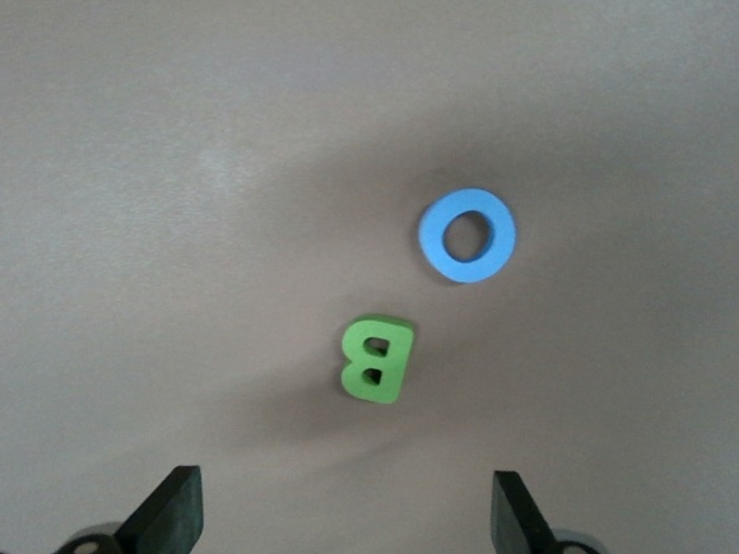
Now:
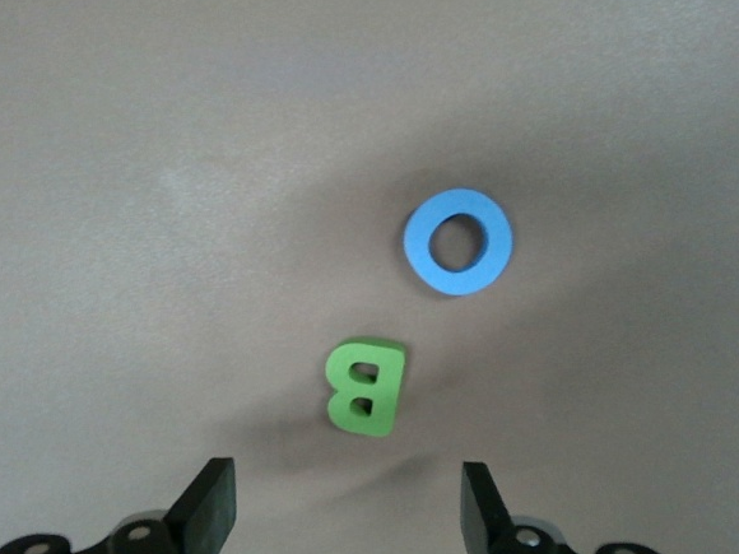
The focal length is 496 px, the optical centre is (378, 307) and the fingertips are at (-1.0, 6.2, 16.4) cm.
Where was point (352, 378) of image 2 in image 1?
[365, 351]
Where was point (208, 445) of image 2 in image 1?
[216, 416]
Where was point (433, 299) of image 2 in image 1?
[442, 284]
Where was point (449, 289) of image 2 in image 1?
[457, 277]
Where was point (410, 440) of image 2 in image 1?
[414, 406]
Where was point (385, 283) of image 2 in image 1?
[398, 268]
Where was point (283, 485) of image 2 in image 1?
[293, 449]
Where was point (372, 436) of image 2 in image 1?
[379, 403]
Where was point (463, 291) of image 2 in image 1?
[470, 278]
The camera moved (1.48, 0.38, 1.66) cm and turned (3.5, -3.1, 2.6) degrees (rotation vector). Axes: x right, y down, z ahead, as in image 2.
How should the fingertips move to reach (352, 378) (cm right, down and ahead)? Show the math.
Same point in image 1: (365, 351)
Lens distortion: small
With the camera's turn undone = (365, 351) rotated by (-3.5, 3.1, -2.6) degrees = (395, 382)
Disparity in x = 395 − 352 = 43 px
Pixels from centre = 395 − 378 = 17 px
Depth = (focal length × move right − pixels from centre × move ahead) / disparity = (496 × 1.48 − 17 × 1.66) / 43 = (734.08 − 28.22) / 43 = 705.86 / 43 = 16.4 cm
Right of the camera = (x − centre x) × depth / focal length = (352 − 378) × 16.4 / 496 = -0.9 cm
Down from the camera = (y − centre y) × depth / focal length = (378 − 307) × 16.4 / 496 = 2.3 cm
Offset = (right, down, depth) − fingertips = (-0.9, 2.3, 16.4) − (-1.0, 6.2, 16.4) = (0.1, -3.9, 0.0) cm
If I closed now, would that point be between the fingertips? no
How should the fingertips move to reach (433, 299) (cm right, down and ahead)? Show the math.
Same point in image 1: (442, 284)
Lens distortion: small
With the camera's turn undone = (442, 284) rotated by (-3.5, 3.1, -2.6) degrees = (469, 311)
Disparity in x = 469 − 433 = 36 px
Pixels from centre = 469 − 378 = 91 px
Depth = (focal length × move right − pixels from centre × move ahead) / disparity = (496 × 1.48 − 91 × 1.66) / 36 = (734.08 − 151.06) / 36 = 583.02 / 36 = 16.2 cm
Right of the camera = (x − centre x) × depth / focal length = (433 − 378) × 16.2 / 496 = 1.8 cm
Down from the camera = (y − centre y) × depth / focal length = (299 − 307) × 16.2 / 496 = -0.3 cm
Offset = (right, down, depth) − fingertips = (1.8, -0.3, 16.2) − (-1.0, 6.2, 16.4) = (2.8, -6.5, -0.2) cm
If I closed now, would that point be between the fingertips? no
